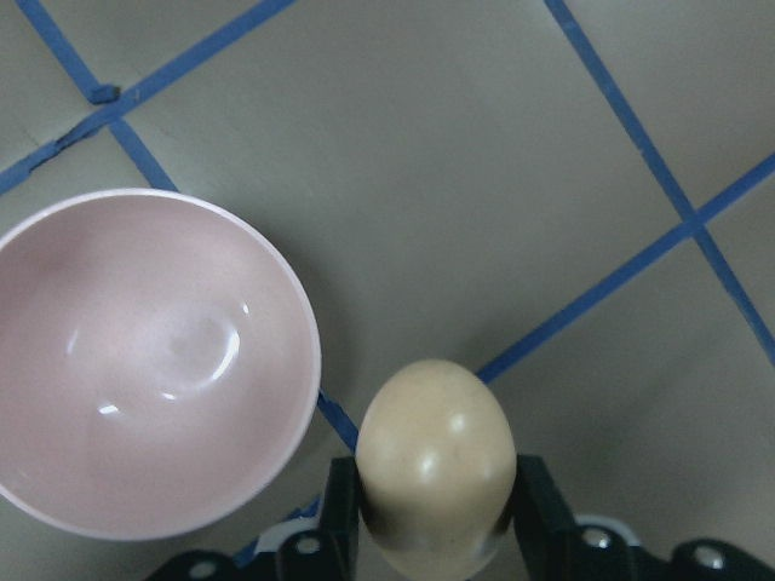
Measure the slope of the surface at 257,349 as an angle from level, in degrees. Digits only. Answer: 29
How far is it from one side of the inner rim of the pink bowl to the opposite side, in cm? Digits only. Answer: 14.8
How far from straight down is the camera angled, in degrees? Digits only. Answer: 7
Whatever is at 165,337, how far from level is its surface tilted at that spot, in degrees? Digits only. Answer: 4
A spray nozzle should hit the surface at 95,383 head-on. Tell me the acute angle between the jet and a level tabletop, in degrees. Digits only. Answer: 68
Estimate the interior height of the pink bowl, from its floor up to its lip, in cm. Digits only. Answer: 5.3
